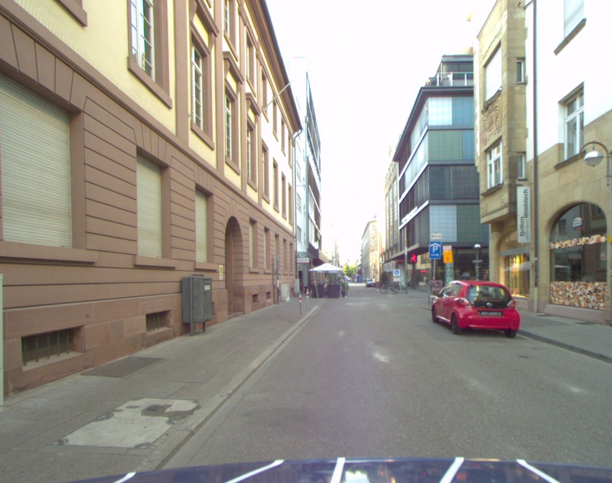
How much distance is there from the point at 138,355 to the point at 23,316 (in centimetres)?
258

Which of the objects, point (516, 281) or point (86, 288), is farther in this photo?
point (516, 281)

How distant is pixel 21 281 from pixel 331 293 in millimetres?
21584

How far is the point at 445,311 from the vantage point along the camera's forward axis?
9471 mm

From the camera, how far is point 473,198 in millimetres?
28171

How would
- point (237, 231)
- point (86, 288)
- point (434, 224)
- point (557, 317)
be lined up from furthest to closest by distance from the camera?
point (434, 224) → point (237, 231) → point (557, 317) → point (86, 288)

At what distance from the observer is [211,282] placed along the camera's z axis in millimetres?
10962

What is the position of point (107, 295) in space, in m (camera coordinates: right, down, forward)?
(-3.36, 0.96, 6.36)

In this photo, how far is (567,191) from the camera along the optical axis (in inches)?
422

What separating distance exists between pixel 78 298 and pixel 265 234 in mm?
13711

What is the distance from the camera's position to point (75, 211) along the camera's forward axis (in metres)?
5.90

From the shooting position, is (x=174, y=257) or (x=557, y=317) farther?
(x=557, y=317)

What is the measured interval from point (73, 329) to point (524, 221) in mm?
14053

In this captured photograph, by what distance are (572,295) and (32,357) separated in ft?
44.4

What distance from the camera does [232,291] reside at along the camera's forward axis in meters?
14.1

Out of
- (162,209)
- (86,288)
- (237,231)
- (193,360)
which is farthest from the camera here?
(237,231)

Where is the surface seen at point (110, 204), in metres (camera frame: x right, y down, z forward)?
(-3.35, -0.59, 6.63)

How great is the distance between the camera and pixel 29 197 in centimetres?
535

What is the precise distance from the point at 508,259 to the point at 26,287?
17133mm

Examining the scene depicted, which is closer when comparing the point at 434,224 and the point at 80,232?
the point at 80,232

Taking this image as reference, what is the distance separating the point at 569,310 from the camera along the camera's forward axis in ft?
34.2

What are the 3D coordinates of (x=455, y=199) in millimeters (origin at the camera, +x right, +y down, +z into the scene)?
(12549, -3432, 28343)

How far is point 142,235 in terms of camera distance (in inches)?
314
